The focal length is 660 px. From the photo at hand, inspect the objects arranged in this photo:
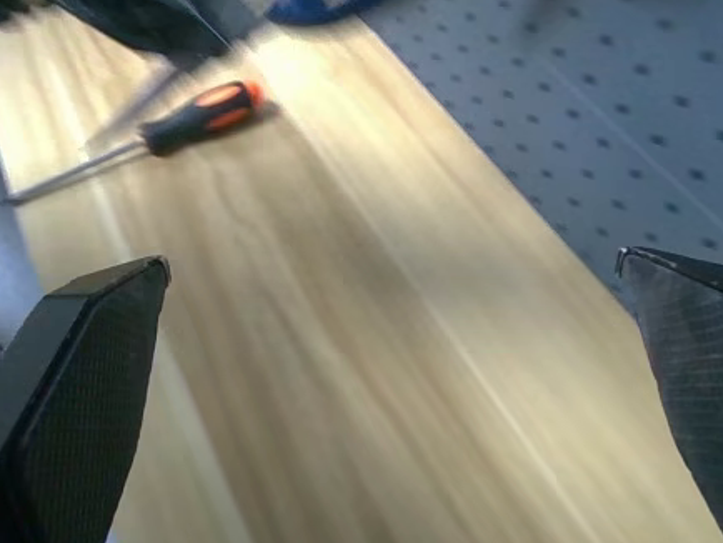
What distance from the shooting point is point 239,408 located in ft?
1.078

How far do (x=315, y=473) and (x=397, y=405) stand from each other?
0.173 ft

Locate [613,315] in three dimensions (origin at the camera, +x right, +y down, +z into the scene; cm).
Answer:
(14.1, 2.4, 37.5)

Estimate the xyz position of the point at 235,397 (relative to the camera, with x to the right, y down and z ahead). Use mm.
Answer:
(-63, 63, 332)

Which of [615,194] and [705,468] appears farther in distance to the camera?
[615,194]

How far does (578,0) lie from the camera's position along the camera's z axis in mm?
312

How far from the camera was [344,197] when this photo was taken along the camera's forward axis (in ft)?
1.358

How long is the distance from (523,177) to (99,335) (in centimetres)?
37.0

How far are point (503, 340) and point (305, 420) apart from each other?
0.117m

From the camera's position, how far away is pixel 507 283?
38.5 centimetres

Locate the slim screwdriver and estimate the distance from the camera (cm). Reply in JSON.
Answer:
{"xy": [152, 139], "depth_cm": 41.5}

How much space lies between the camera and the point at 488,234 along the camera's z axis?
404 millimetres

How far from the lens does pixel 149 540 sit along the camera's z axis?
0.968 ft

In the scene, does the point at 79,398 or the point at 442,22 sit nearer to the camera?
the point at 79,398

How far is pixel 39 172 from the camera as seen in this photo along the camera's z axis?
0.404 meters

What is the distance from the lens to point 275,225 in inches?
15.66

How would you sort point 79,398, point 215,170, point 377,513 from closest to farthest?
point 79,398, point 377,513, point 215,170

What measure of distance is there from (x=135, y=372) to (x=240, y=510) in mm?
236
